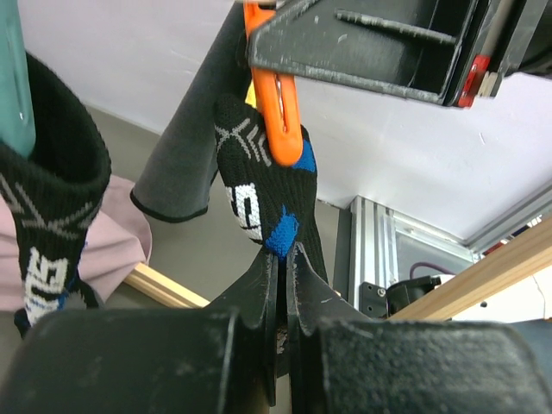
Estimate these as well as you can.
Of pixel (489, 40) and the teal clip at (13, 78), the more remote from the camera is pixel (489, 40).
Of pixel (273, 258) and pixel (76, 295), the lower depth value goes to pixel (273, 258).
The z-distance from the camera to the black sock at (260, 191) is 125mm.
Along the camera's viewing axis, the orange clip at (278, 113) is 134mm out.
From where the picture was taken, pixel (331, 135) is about 631mm away.
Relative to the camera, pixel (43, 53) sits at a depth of 606mm.
